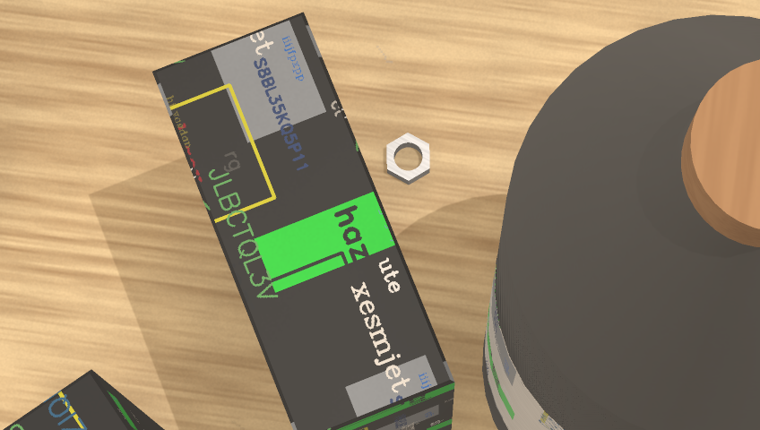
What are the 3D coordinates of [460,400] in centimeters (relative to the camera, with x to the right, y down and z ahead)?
(2.4, 5.5, 70.4)

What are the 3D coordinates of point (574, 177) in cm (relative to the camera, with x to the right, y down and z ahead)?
(3.7, -0.7, 45.5)

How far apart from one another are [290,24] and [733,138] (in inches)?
6.50

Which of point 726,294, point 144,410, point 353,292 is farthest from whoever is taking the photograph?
point 144,410

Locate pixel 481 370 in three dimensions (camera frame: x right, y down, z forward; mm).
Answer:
(30, 46, 706)

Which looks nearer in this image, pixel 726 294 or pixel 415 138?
pixel 726 294

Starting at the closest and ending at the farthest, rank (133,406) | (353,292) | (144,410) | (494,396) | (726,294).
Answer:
(726,294) < (353,292) < (133,406) < (494,396) < (144,410)

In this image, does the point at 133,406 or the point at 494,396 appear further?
the point at 494,396

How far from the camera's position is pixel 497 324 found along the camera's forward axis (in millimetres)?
558

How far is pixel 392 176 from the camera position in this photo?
0.716 meters

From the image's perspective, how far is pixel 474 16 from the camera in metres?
0.726

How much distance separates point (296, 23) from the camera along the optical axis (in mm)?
541

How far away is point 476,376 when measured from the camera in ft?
2.315

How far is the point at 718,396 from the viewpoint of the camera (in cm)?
45.5

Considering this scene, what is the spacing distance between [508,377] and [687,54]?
5.65 inches

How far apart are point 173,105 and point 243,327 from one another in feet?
0.595

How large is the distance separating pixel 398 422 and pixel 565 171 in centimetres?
12.3

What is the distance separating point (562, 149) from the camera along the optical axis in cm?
46.4

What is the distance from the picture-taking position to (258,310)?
1.736 ft

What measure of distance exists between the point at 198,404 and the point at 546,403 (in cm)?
19.5

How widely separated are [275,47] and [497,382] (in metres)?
0.129

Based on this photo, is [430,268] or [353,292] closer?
[353,292]

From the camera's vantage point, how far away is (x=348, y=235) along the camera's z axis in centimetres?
53.2
